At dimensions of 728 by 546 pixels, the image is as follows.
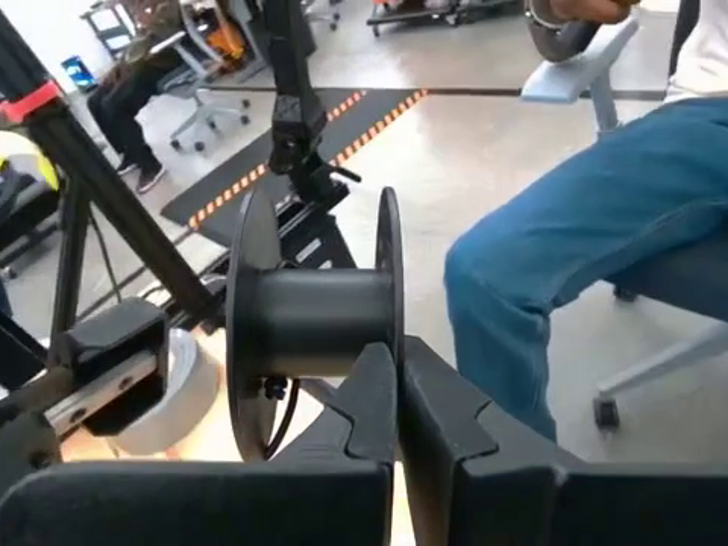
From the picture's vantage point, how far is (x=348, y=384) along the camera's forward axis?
0.261 ft

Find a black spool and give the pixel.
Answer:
[311,342]

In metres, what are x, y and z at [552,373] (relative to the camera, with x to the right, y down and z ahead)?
(0.465, 0.249, 1.218)

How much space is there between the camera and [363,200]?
2.153 metres

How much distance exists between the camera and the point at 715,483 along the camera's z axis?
3.5cm

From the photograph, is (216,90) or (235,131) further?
(216,90)

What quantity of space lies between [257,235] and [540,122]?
2237 millimetres

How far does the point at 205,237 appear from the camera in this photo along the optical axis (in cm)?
248.5

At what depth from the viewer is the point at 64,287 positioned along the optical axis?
1.757 ft

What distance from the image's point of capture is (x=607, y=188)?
0.616 meters

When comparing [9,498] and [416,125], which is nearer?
[9,498]

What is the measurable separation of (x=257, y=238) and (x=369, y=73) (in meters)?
3.481

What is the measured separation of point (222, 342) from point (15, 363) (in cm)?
57.2

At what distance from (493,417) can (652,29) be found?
113.67 inches

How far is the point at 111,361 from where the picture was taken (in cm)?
18.4

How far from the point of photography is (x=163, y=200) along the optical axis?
3067 mm

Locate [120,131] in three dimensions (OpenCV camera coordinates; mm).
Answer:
(-1553, -904, 3088)
